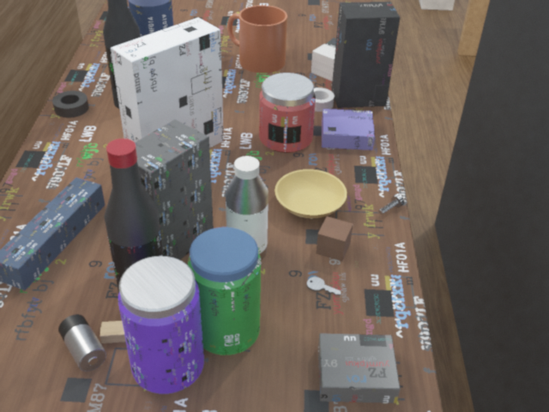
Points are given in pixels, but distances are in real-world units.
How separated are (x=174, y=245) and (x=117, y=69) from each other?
27.0 cm

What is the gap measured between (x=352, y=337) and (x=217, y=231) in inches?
7.81

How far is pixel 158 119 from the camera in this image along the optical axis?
0.97 metres

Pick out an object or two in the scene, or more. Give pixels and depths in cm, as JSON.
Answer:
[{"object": "box", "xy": [358, 368], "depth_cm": 72.5}, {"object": "bottle", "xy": [129, 211], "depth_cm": 71.3}]

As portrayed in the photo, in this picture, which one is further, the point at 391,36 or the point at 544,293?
the point at 544,293

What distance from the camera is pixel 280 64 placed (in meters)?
1.28

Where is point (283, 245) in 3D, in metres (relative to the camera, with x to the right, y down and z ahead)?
(0.012, 0.054, 0.911)

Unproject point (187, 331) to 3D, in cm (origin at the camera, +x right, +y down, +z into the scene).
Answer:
(-8.9, 12.8, 67.2)

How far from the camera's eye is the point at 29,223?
873mm

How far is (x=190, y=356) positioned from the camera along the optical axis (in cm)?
69.9

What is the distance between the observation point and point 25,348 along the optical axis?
767mm

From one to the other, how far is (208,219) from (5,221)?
0.29 meters

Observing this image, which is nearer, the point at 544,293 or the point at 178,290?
the point at 178,290

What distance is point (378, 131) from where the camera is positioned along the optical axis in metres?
1.13

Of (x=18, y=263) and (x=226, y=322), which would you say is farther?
(x=18, y=263)

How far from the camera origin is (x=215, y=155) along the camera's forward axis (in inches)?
41.93

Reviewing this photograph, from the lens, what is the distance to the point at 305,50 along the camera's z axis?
1.35 m

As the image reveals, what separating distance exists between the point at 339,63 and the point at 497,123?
1.738 ft
